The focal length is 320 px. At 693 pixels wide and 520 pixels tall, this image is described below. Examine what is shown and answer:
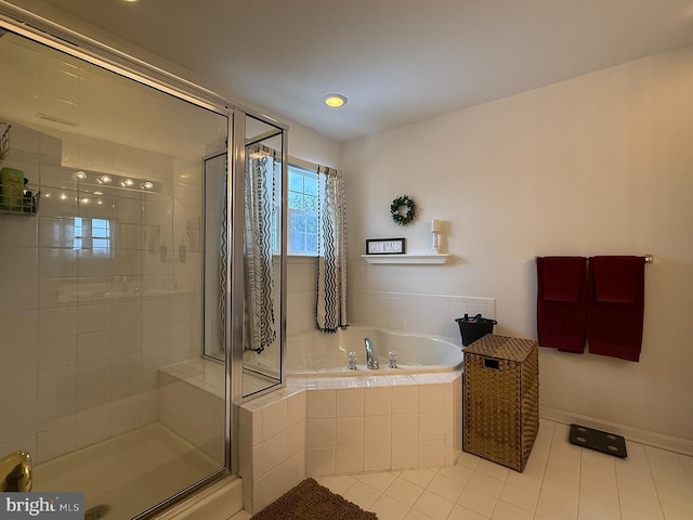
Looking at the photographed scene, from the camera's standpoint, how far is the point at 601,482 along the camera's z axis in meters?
1.73

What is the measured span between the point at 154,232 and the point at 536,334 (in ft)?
9.18

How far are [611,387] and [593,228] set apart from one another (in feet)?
3.57

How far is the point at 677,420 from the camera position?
6.58ft

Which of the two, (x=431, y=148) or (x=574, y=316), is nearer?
(x=574, y=316)

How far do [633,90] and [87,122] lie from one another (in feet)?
11.0

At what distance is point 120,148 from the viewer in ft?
6.35

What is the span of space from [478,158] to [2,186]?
2981 millimetres

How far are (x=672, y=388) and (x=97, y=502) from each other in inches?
130

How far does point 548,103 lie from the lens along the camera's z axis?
7.83 feet

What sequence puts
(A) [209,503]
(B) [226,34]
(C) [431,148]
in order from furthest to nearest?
(C) [431,148] → (B) [226,34] → (A) [209,503]

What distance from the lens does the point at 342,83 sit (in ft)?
7.68

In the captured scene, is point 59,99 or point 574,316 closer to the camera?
point 59,99

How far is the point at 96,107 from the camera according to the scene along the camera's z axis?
1812 mm

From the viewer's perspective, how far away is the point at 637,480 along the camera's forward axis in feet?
5.73

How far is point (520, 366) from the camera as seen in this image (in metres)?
1.84

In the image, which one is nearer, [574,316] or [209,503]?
[209,503]

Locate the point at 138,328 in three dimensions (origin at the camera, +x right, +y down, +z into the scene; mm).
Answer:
(-1319, 435, 2043)

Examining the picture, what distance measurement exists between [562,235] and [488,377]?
3.94ft

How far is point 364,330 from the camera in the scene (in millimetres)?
3160

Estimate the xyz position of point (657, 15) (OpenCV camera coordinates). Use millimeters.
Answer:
(1635, -1282, 1695)

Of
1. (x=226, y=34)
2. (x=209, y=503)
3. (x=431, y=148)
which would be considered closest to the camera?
(x=209, y=503)

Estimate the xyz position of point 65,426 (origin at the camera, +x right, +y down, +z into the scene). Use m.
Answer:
(-1.54, 0.91, 1.77)
